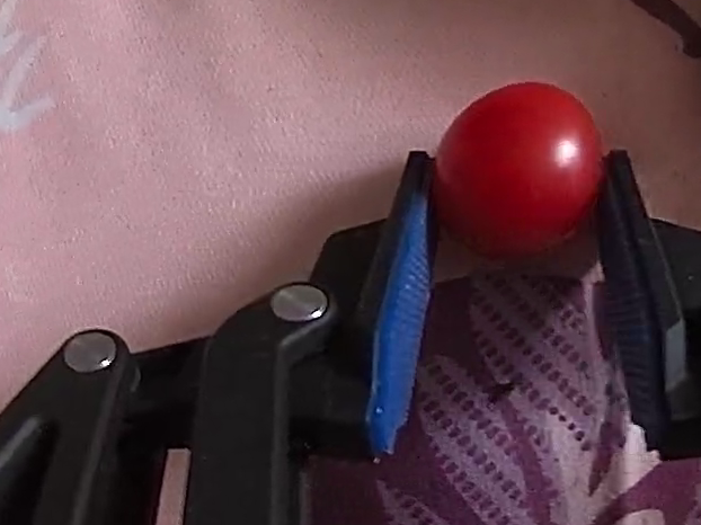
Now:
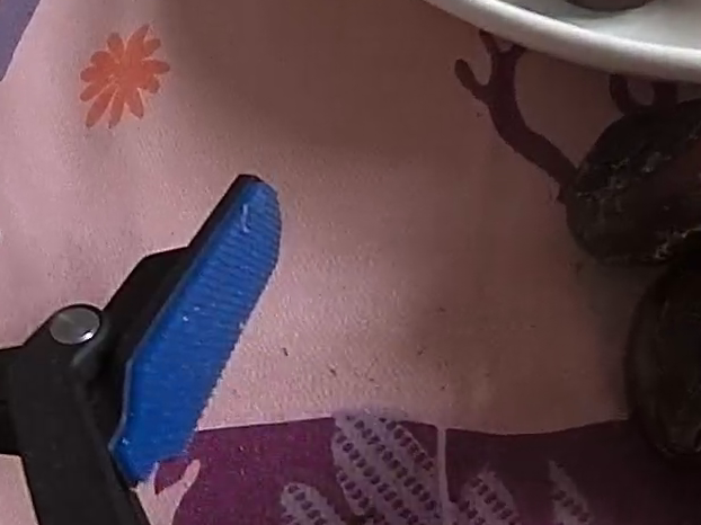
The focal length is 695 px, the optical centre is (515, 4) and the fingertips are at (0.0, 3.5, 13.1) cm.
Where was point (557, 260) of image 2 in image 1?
[690, 109]
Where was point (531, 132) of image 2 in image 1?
out of view
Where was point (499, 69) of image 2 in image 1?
out of view
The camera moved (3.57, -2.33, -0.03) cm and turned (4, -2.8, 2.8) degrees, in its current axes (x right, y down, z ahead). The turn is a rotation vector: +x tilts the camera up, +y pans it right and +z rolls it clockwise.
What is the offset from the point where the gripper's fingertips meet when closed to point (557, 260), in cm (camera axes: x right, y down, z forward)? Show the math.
In image 1: (690, 109)
Lens distortion: small
Corrected for the turn = (690, 109) rotated by (-4, 2.8, -2.8) degrees = (735, 151)
Disparity in x = 735 - 557 = 178 px
Pixels from centre = 735 - 515 = 220 px
Depth = (focal length * move right - pixels from centre * move ahead) / disparity = (695 * 3.57 - 220 * (-0.03)) / 178 = (2481.15 - (-6.6)) / 178 = 2487.75 / 178 = 14.0 cm
Right of the camera: about 0.9 cm
Down from the camera: about 5.4 cm
From the fingertips = (right, down, depth) - fingertips = (0.9, 5.4, 14.0) - (0.0, 3.5, 13.1) = (0.9, 1.9, 0.9) cm
Is that point where the fingertips would close? no
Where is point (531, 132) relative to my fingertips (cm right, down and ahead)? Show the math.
In image 1: out of view, so can't triangulate
Depth: about 15.8 cm
Right of the camera = (x - centre x) * depth / focal length = (531 - 515) * 15.8 / 695 = 0.4 cm
Down from the camera = (y - centre y) * depth / focal length = (132 - 4) * 15.8 / 695 = 2.9 cm
From the fingertips = (right, down, depth) - fingertips = (0.4, 2.9, 15.8) - (0.0, 3.5, 13.1) = (0.4, -0.6, 2.7) cm
Is that point where the fingertips would close? no
